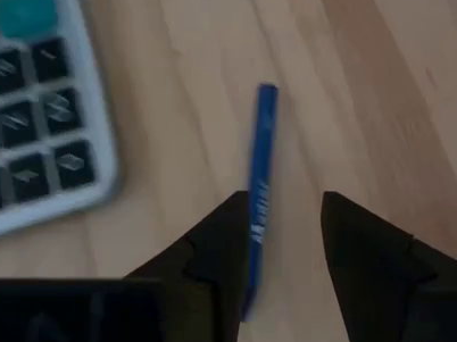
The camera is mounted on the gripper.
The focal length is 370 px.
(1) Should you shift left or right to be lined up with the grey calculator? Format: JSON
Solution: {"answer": "left"}
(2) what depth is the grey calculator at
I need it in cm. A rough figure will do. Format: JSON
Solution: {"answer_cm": 14}
